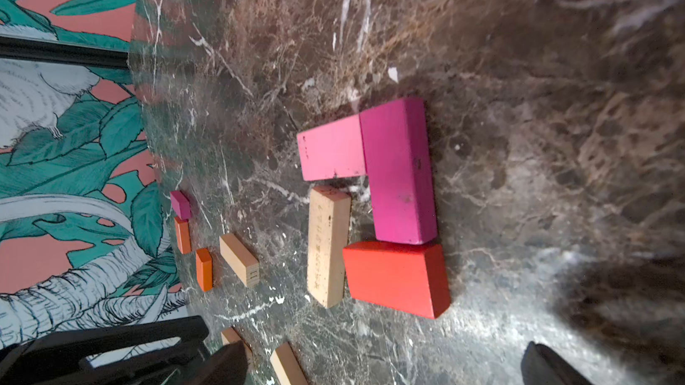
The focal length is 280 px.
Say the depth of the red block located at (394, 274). about 14.0 cm
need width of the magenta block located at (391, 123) about 3.1 cm
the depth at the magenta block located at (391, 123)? about 12.5 cm
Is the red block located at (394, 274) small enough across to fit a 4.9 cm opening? yes
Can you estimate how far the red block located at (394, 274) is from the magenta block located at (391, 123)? about 6.8 cm
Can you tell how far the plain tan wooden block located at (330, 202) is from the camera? about 16.8 cm
